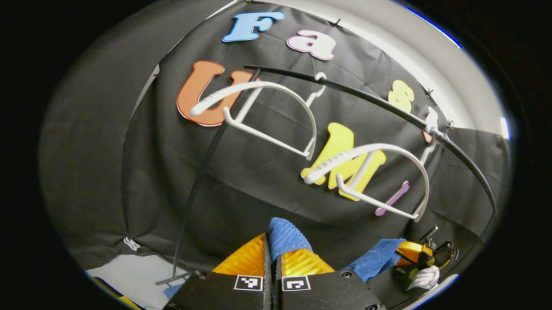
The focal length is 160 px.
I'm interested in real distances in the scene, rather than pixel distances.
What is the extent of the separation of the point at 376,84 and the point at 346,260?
1057 mm

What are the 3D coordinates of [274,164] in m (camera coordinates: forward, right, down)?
(0.578, -0.006, 0.041)

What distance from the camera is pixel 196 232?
0.625 metres

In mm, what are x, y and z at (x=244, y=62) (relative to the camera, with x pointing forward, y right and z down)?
(533, -125, -430)

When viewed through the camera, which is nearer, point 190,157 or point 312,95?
point 312,95

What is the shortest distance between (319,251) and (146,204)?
0.962 meters

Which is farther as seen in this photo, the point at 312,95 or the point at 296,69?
the point at 296,69

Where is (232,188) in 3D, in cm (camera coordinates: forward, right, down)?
(58.3, -17.0, 14.4)

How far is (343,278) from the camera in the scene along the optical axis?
0.052 m

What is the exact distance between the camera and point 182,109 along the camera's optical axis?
515mm

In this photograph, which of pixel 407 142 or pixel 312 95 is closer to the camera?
pixel 312 95

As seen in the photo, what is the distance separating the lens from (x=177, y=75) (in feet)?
1.600

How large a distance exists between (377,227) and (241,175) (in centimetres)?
72.4

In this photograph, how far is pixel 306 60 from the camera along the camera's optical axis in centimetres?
54.7

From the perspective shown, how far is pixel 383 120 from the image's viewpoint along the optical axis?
0.588 m

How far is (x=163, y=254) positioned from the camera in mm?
665

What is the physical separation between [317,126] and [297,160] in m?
0.162

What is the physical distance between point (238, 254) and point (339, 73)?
2.427 ft

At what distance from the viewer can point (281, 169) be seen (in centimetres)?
58.2

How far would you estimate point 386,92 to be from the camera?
573 mm

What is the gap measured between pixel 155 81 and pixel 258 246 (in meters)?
0.791
